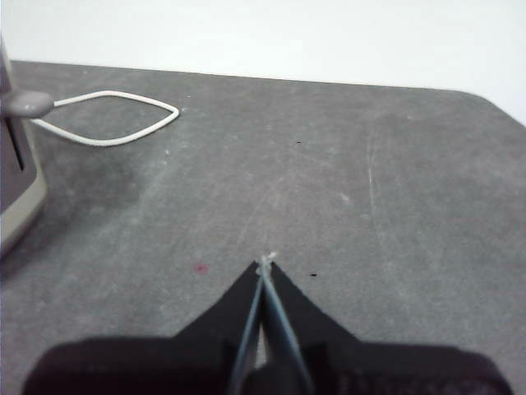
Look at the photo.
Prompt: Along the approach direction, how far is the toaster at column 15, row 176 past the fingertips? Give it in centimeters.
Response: Roughly 14.3 cm

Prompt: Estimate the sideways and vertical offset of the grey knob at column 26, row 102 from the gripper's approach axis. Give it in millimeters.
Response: Left: 176 mm, up: 38 mm

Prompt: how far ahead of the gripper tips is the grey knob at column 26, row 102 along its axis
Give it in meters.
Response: Roughly 0.162 m

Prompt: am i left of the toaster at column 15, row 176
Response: No

